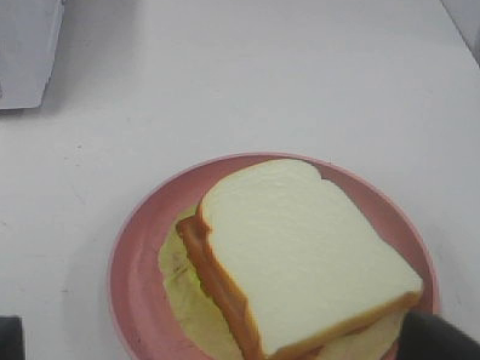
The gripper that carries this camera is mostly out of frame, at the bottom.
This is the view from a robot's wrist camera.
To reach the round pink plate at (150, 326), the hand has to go left.
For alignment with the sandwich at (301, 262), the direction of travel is right.
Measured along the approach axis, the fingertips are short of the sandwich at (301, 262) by 9.0 inches.
